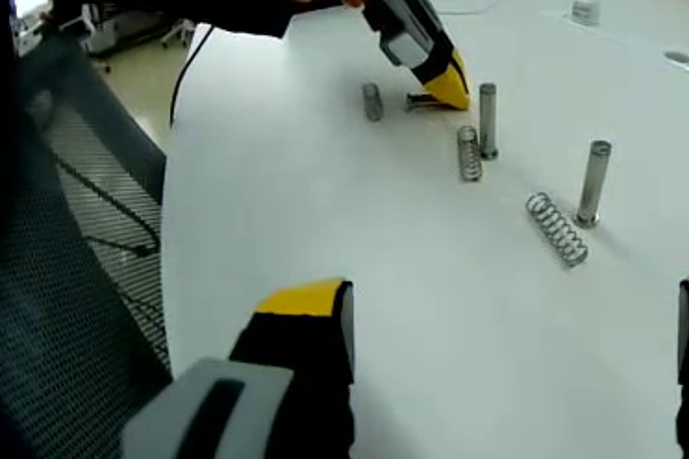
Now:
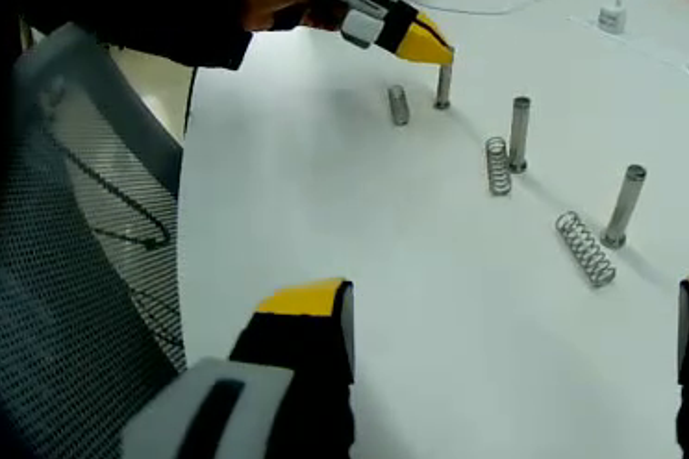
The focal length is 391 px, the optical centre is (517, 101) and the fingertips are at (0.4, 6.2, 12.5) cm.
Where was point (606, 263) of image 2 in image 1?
[578, 241]
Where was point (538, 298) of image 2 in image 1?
[510, 280]
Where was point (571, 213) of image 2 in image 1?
[541, 194]
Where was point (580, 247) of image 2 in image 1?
[552, 227]
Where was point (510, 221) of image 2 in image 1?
[481, 205]
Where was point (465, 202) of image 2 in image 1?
[439, 190]
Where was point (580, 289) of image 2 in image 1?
[554, 270]
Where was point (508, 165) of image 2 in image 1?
[479, 152]
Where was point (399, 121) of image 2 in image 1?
[373, 117]
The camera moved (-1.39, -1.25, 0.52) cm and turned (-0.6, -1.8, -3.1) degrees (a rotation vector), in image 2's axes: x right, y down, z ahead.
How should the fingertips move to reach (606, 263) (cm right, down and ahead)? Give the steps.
In image 1: (578, 241)
Lens distortion: too large to triangulate
Estimated depth ≈ 20.5 cm
Right of the camera ≈ 5.1 cm
Down from the camera ≈ 9.2 cm
Offset = (right, down, depth) − fingertips = (5.1, 9.2, 20.5) − (0.4, 6.2, 12.5) = (4.7, 3.0, 8.0) cm
Between the fingers? no
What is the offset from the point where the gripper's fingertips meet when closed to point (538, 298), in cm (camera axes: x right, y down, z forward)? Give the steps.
In image 1: (510, 280)
Lens distortion: too large to triangulate
Estimated depth ≈ 19.2 cm
Right of the camera ≈ 1.1 cm
Down from the camera ≈ 10.7 cm
Offset = (right, down, depth) − fingertips = (1.1, 10.7, 19.2) − (0.4, 6.2, 12.5) = (0.7, 4.5, 6.7) cm
Between the fingers? no
